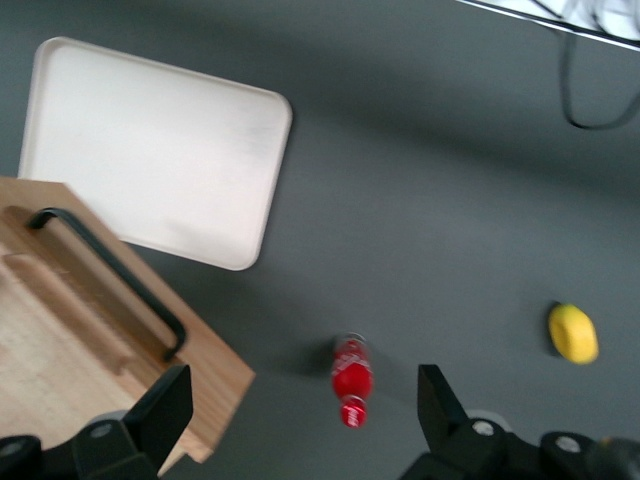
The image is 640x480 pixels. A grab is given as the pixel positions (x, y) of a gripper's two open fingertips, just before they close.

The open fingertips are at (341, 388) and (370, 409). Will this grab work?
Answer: Yes

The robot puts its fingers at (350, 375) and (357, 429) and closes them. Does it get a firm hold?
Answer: Yes

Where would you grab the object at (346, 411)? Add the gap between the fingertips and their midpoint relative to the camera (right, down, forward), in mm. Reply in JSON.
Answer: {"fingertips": [[332, 403], [373, 401]], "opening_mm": 48, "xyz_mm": [32, 189, 445]}

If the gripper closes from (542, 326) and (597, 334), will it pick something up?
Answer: Yes

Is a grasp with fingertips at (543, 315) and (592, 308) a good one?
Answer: Yes

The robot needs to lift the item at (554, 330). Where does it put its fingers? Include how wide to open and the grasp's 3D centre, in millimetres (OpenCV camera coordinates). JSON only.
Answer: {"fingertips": [[540, 332], [599, 330]], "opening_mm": 84, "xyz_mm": [360, 134, 561]}

